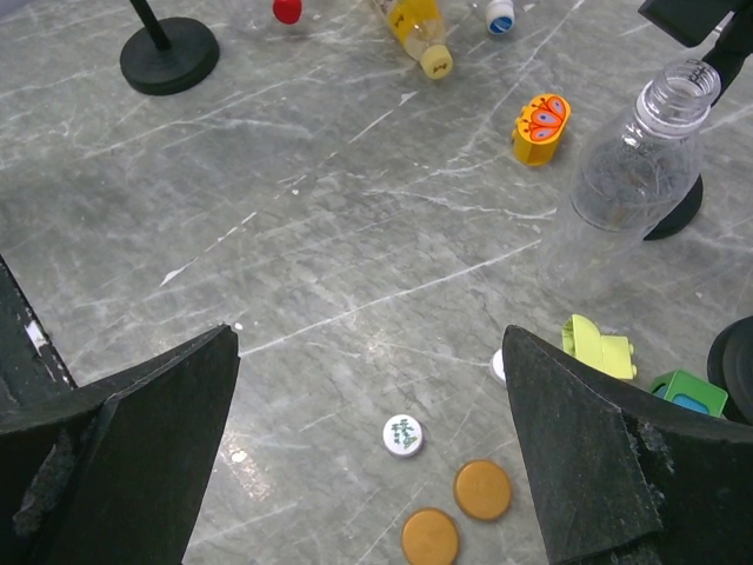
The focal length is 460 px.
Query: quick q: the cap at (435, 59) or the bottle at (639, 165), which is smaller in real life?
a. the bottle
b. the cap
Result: b
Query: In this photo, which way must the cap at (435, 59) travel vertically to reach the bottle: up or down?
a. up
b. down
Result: b
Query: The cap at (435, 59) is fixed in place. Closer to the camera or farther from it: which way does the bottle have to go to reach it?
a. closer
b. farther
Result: b
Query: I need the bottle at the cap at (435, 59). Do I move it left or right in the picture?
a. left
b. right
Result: a
